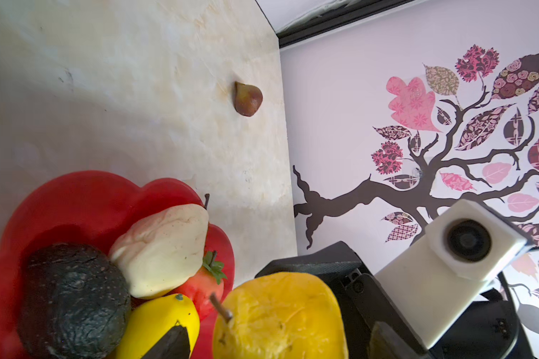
Please tell me the depth of the brown pear located at (248,98) as seen from the camera. Give it in millimetres.
Answer: 417mm
Check which of the avocado located at (75,308) and the yellow pear located at (279,348) is farther from the camera.
Answer: The avocado
Width of the brown pear located at (248,98) please. Give it in millimetres.
Answer: 49mm
